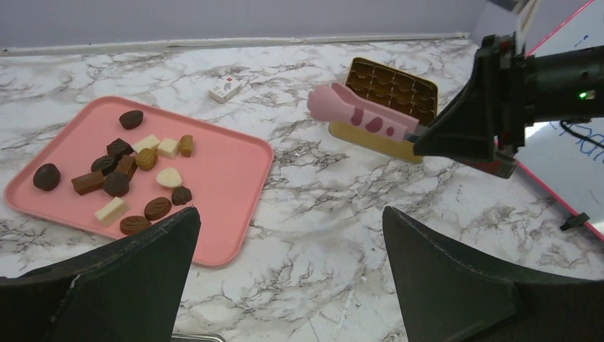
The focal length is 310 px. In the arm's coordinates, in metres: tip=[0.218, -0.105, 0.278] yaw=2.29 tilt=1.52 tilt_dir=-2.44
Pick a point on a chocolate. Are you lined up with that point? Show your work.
Chocolate: at (47, 176)
Going straight down, the gripper lands at: (258, 327)
Error right in the image ≈ -0.287 m
Error up in the image ≈ 0.165 m
Image right, in the arm's axes = (cos(yaw), sin(yaw)) = (cos(2.29), sin(2.29)) = (-0.659, 0.752)
Image up, in the arm's axes = (-sin(yaw), cos(yaw)) = (-0.752, -0.659)
Move = error right × image right + error up × image up = -0.287 × (-0.659, 0.752) + 0.165 × (-0.752, -0.659) = (0.065, -0.325) m
Goal = tip + move = (0.218, -0.105) + (0.065, -0.325) = (0.283, -0.430) m
Length of the move = √(0.065² + (-0.325)²) = 0.331 m
Lined up (within 0.02 m)? 0.331 ≥ 0.02, so no
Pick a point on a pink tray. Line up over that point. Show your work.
Pink tray: at (225, 169)
Going straight down, the gripper lands at: (258, 327)
Error right in the image ≈ -0.068 m
Error up in the image ≈ 0.218 m
Image right, in the arm's axes = (cos(yaw), sin(yaw)) = (cos(2.29), sin(2.29)) = (-0.659, 0.752)
Image up, in the arm's axes = (-sin(yaw), cos(yaw)) = (-0.752, -0.659)
Move = error right × image right + error up × image up = -0.068 × (-0.659, 0.752) + 0.218 × (-0.752, -0.659) = (-0.119, -0.195) m
Goal = tip + move = (0.218, -0.105) + (-0.119, -0.195) = (0.099, -0.300) m
Length of the move = √((-0.119)² + (-0.195)²) = 0.228 m
Lined up before moving (within 0.02 m)? 0.228 ≥ 0.02, so no
